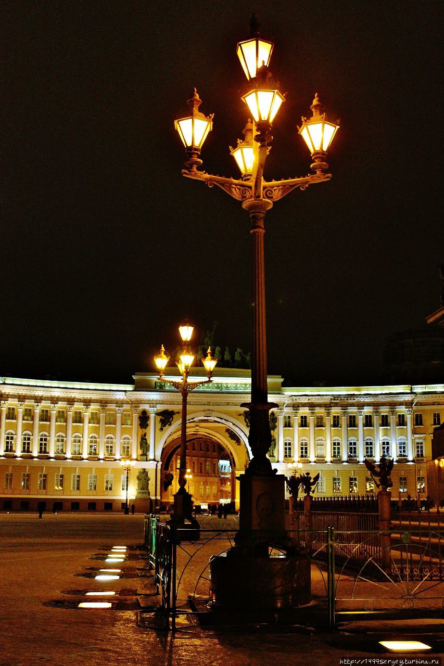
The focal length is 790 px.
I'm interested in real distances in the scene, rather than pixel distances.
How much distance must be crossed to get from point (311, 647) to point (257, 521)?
9.47ft

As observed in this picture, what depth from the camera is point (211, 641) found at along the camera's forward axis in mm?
9289

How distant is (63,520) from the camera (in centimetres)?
5784

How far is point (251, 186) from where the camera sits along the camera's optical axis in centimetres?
1330

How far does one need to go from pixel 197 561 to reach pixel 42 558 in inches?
165

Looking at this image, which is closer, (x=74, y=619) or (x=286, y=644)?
(x=286, y=644)

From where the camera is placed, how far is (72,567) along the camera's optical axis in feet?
61.7

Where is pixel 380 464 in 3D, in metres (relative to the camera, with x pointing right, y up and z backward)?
(4.40, -3.67, -22.06)

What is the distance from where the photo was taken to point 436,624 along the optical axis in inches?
411

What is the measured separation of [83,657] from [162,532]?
5.73 m

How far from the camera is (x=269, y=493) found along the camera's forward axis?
39.0 feet

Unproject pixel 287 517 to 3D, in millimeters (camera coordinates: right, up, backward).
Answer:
(2568, -7225, -31047)

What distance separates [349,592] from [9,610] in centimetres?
585

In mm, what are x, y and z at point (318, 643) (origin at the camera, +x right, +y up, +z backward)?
(1116, -3598, -9188)

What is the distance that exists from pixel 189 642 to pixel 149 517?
14160mm

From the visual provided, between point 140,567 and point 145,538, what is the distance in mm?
7525

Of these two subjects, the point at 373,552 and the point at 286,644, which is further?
the point at 373,552

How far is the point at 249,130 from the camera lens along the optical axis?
45.5 feet

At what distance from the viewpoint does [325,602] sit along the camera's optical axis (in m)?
12.0

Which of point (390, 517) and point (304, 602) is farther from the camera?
point (390, 517)

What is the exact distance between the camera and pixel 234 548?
37.8ft

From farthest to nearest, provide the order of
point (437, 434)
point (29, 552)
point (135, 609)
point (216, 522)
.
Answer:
point (216, 522) > point (437, 434) > point (29, 552) > point (135, 609)

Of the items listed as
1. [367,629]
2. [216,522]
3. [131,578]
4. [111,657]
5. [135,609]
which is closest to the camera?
[111,657]
